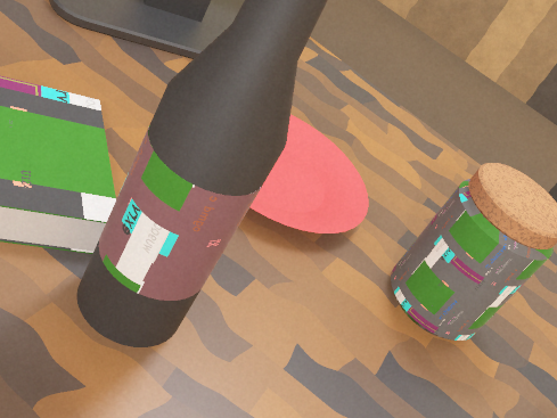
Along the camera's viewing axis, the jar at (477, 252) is 48 centimetres out.
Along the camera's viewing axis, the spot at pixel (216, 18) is 73 centimetres out.
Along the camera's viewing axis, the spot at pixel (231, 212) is 35 centimetres out.
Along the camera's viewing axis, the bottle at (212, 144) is 32 centimetres out.
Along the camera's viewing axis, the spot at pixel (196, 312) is 44 centimetres out.
